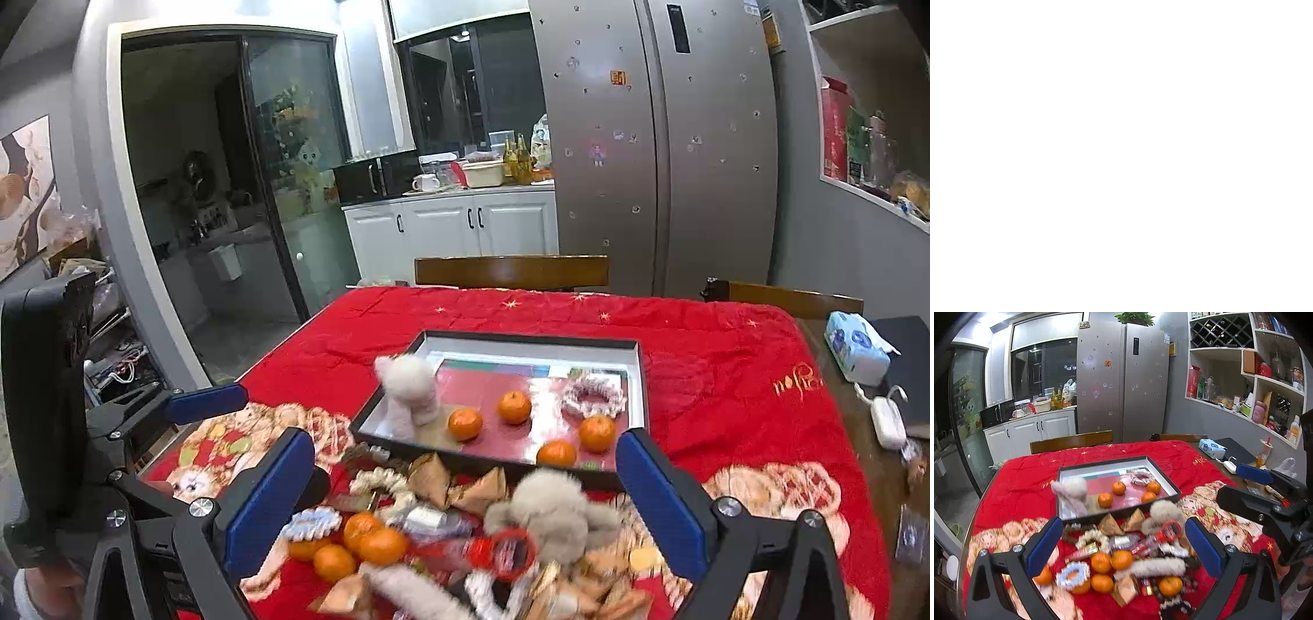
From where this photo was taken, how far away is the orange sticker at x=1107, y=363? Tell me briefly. 98.8 cm, roughly.
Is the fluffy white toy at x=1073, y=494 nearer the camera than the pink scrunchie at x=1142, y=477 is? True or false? True.
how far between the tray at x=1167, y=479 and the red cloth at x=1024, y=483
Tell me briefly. Roughly 47.2 cm.
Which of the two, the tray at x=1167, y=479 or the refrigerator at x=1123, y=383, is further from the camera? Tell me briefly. I'd go with the refrigerator.
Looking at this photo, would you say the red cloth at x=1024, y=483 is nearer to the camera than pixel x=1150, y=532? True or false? False.
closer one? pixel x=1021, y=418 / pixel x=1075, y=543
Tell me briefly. Looks like pixel x=1075, y=543.
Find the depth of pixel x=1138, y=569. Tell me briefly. Approximately 20.0 cm.
